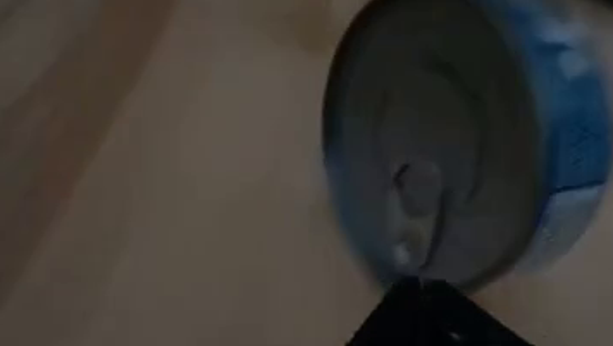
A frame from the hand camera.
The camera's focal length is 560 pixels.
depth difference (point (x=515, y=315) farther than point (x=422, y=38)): 3 cm
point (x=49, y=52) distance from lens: 21 cm
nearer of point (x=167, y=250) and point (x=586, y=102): point (x=586, y=102)
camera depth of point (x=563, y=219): 12 cm
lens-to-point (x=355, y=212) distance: 17 cm
